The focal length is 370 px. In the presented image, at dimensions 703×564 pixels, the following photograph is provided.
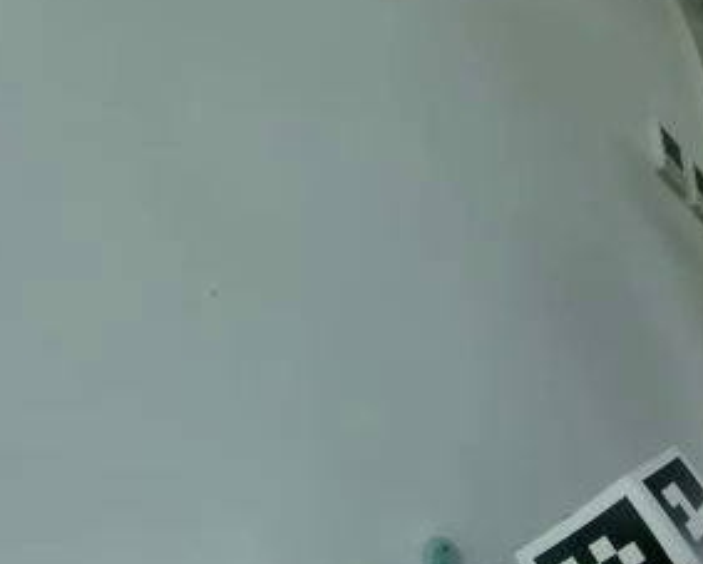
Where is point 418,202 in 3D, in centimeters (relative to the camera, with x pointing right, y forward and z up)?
(4.8, 28.1, 5.9)

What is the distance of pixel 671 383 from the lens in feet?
1.303

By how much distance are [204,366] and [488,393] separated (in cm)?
20.7

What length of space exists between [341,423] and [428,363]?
7.6 centimetres

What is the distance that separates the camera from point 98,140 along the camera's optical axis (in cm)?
20.9

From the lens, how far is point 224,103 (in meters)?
0.243

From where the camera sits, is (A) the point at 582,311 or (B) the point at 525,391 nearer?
(B) the point at 525,391

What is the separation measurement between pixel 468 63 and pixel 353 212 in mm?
207

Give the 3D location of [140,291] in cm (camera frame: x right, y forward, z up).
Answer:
(-11.9, 19.9, -0.1)

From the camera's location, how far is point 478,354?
27.5 cm

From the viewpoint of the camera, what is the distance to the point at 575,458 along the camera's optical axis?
0.982 ft

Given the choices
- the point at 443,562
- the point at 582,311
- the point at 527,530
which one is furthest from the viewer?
the point at 582,311

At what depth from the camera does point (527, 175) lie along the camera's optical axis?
0.337 metres

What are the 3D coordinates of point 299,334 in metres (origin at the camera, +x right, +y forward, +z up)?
(-0.032, 0.227, -0.031)

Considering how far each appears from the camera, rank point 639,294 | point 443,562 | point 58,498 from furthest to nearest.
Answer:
point 639,294 > point 443,562 > point 58,498

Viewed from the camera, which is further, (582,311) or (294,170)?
(582,311)

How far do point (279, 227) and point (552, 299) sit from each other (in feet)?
0.792

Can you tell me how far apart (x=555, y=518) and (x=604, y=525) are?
217 mm

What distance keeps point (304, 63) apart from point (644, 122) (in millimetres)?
501

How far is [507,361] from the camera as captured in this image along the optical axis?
0.285 meters

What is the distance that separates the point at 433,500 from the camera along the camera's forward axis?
0.235 m

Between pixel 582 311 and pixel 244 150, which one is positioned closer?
pixel 244 150

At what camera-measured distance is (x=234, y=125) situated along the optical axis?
0.796 ft
